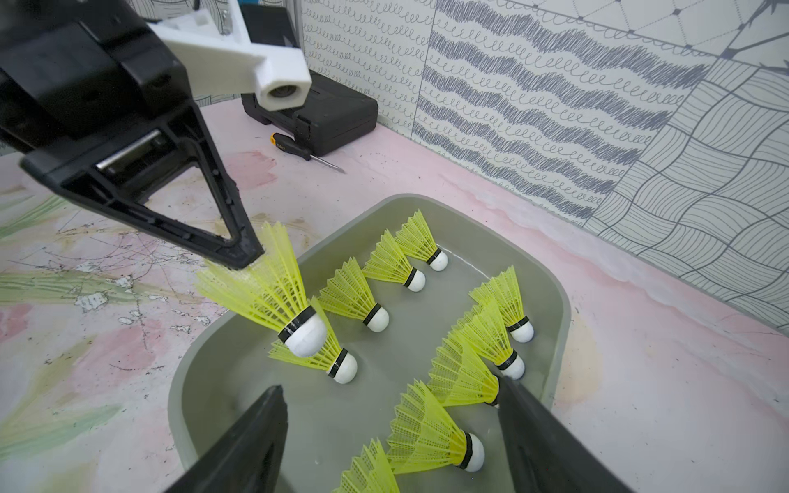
What lateral offset do the fingertips have to make up to be aligned with the shuttlecock seen at [346, 295]? Answer: left: 1.9 in
How far should I advance the hand so its fingertips are level with the shuttlecock seen at [346, 295]? Answer: 6.9 in
